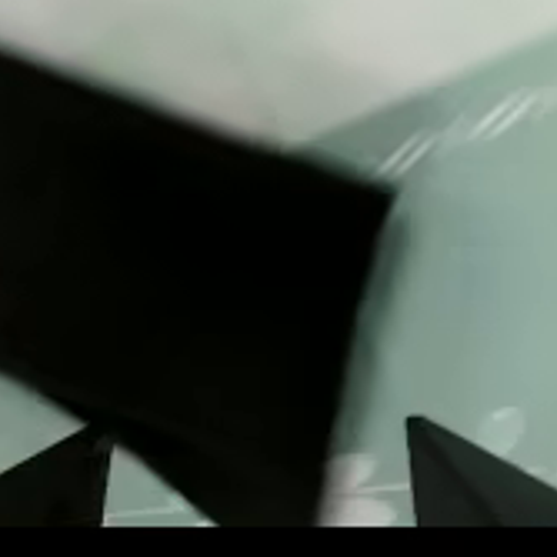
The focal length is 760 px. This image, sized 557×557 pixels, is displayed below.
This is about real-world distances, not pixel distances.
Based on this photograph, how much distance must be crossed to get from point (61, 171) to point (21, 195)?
36 millimetres

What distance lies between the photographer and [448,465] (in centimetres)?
16.7

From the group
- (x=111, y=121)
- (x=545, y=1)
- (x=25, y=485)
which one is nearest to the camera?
(x=25, y=485)

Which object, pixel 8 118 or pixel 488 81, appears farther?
pixel 8 118

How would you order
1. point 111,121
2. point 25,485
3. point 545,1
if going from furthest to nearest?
point 111,121, point 545,1, point 25,485

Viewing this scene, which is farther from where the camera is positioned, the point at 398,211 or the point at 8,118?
the point at 8,118

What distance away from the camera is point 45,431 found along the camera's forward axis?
412 mm

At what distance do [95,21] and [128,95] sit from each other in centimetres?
3.3

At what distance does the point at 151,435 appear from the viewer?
0.357 metres

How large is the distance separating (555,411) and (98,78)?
220mm

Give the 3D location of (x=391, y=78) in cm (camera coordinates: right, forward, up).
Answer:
(3.7, 25.3, 6.6)

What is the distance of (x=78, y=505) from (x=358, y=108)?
161mm

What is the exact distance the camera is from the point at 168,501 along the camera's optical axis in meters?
0.371

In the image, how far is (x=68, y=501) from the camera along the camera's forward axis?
0.155 metres

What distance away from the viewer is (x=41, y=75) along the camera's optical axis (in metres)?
0.338

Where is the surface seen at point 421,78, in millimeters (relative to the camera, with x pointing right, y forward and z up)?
(46, 247, 64)

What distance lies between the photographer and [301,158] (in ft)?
0.907

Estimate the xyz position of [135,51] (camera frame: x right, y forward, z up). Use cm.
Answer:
(-5.8, 30.7, 9.1)

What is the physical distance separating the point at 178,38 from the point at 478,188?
130 mm

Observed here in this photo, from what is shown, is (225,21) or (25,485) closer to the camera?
(25,485)

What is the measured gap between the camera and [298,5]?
0.873 ft

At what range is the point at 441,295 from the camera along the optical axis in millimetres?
258

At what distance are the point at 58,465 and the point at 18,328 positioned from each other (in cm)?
25.8
